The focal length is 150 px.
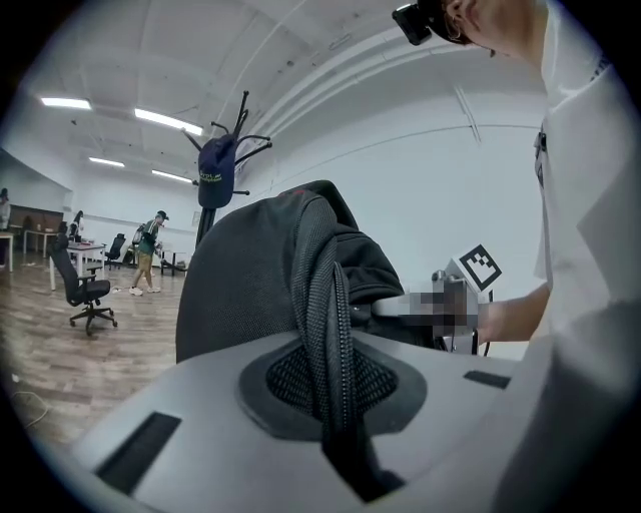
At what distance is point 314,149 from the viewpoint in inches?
63.37

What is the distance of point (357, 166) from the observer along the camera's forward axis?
3.965 feet

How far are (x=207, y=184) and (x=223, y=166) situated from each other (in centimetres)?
7.7

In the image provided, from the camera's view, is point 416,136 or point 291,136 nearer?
point 416,136

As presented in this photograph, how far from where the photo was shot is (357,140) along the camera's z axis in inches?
48.49

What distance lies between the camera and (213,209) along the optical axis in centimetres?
45.5

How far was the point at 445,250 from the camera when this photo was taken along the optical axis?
2.484 ft

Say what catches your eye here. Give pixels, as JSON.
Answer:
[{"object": "mesh strap", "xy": [325, 321]}]

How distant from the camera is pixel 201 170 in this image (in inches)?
13.99

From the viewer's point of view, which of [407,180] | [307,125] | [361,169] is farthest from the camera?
[307,125]

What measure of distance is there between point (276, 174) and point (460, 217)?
2.33 metres

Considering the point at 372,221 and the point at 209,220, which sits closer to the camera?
the point at 209,220

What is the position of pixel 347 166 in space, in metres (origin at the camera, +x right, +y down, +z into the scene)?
(0.216, -0.826, 1.282)

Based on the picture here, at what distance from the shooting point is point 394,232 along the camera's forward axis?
3.203 ft

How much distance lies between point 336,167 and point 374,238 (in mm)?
841

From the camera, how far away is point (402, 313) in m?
0.17

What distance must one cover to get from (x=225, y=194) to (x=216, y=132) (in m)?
3.58

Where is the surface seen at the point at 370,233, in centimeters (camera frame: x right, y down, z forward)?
(34.4, -16.0, 109.0)
